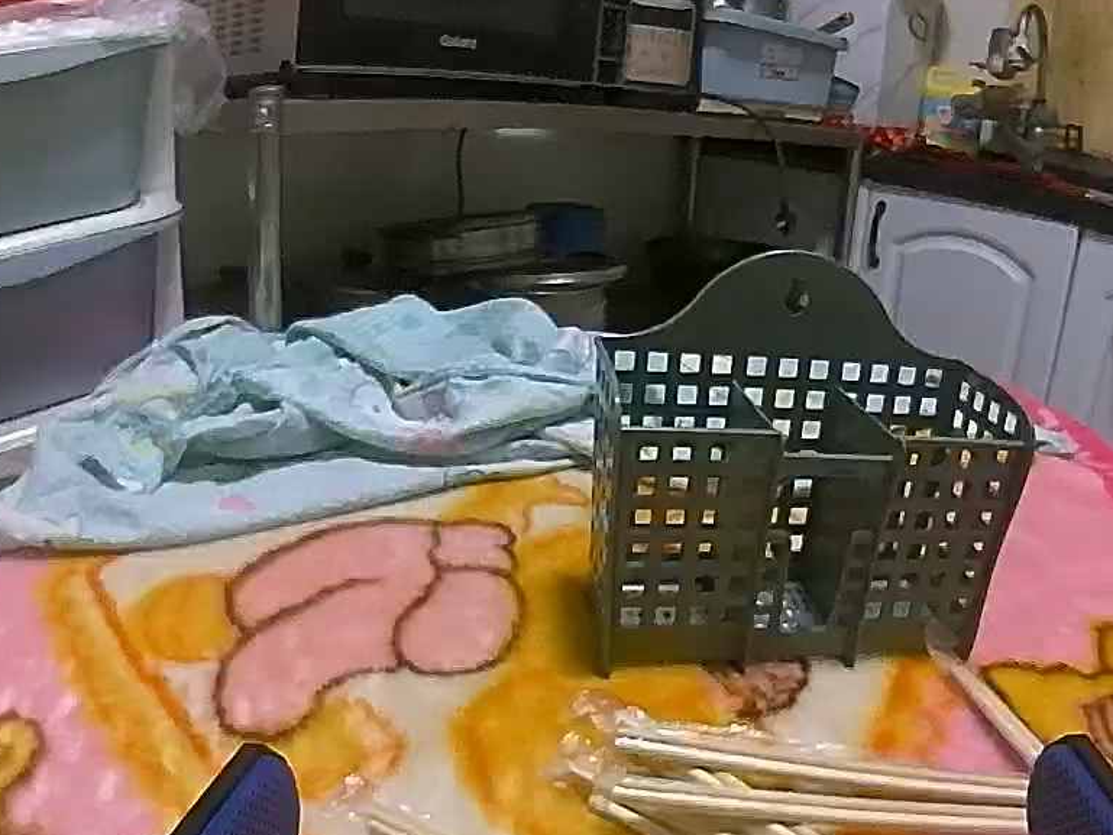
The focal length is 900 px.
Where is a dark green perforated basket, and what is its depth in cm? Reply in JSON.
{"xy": [806, 486], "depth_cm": 35.2}
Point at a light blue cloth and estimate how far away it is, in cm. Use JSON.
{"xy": [227, 427], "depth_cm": 45.7}
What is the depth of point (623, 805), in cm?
28.8
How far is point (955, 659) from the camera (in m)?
0.380
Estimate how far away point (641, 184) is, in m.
1.652
